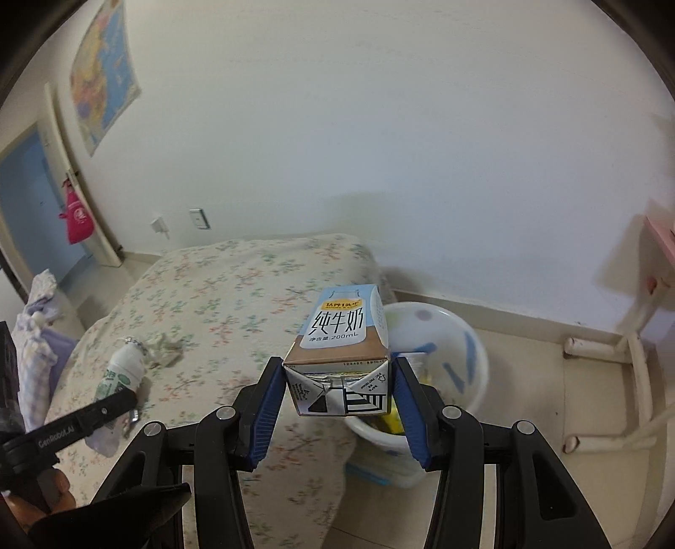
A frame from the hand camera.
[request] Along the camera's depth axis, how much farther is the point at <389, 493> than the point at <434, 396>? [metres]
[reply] About 0.314 m.
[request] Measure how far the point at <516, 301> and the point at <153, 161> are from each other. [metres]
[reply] About 1.310 m.
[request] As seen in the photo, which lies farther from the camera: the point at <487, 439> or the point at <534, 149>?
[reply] The point at <534, 149>.
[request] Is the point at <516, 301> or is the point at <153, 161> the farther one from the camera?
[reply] The point at <153, 161>.
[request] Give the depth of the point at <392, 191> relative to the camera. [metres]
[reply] About 0.501 m.
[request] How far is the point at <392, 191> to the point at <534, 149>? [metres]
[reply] About 0.305 m.
